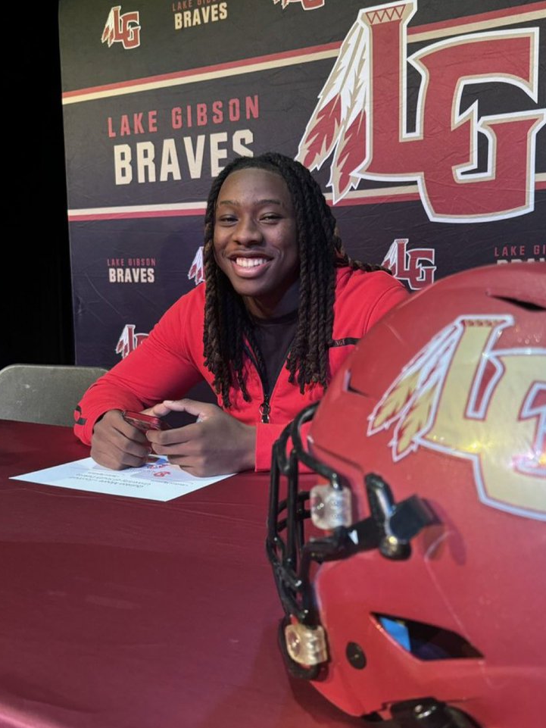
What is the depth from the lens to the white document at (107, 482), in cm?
97.0
